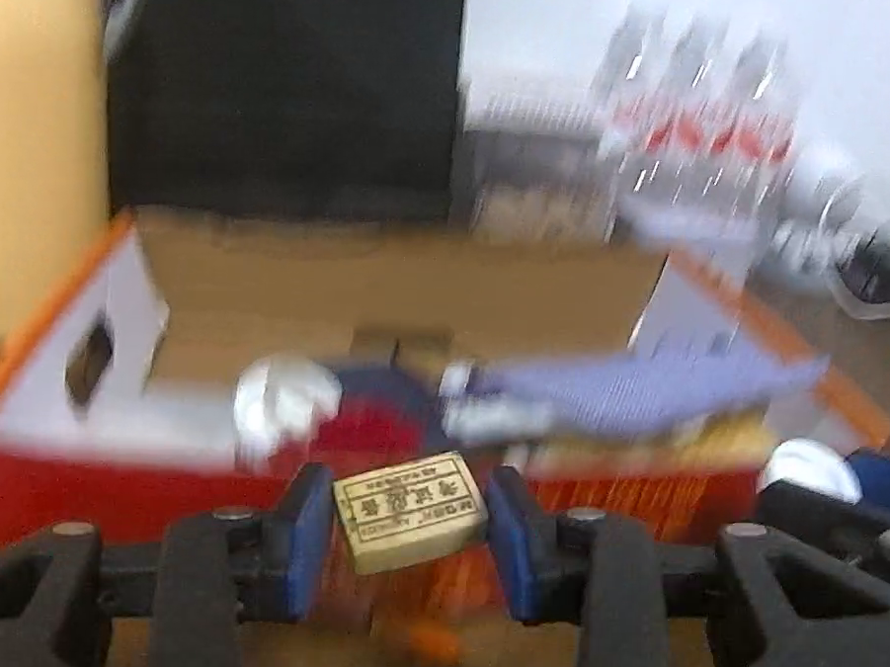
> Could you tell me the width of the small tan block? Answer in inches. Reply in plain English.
About 1.0 inches across.
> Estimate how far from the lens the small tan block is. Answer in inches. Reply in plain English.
The small tan block sits about 5.2 inches away.
